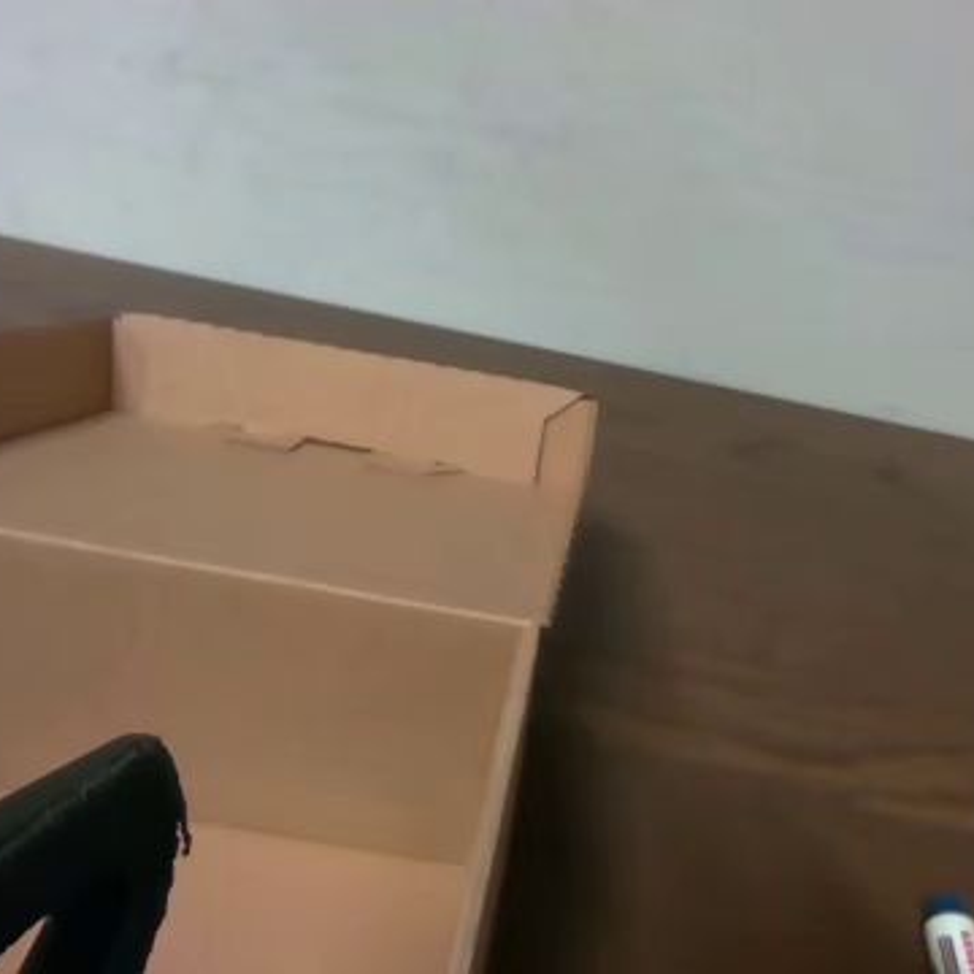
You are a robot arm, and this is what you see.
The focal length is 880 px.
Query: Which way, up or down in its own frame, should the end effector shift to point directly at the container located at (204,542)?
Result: Down
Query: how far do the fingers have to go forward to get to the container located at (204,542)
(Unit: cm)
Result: Approx. 13.8 centimetres
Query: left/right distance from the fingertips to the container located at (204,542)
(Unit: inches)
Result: Left: 4.3 inches
